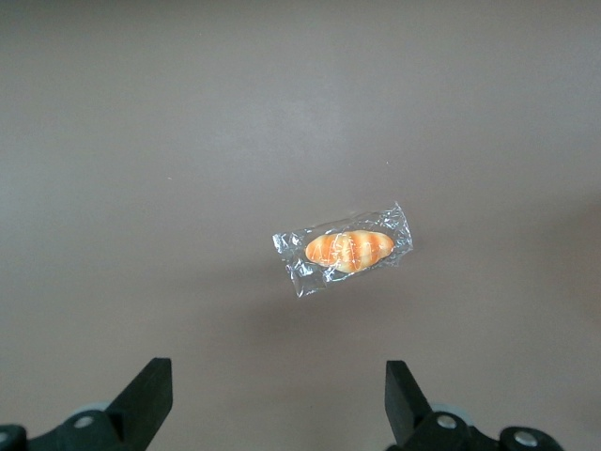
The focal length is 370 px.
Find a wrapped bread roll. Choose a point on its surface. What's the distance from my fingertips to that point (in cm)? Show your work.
Where the fingertips would meet: pixel (276, 347), depth ~ 16.3 cm
Wrapped bread roll: pixel (347, 250), depth ~ 54.6 cm
Forward = object depth - fingertip depth = 54.6 - 16.3 = 38.3 cm
Right of the fingertips ~ 7.9 cm
Down from the fingertips ~ -2.3 cm
Straight-line distance = sqrt(forward**2 + right**2 + down**2) = sqrt(38.3**2 + 7.9**2 + (-2.3)**2) = 39.2 cm
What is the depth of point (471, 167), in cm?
55.6
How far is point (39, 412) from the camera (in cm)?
59.8
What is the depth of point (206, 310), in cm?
58.0
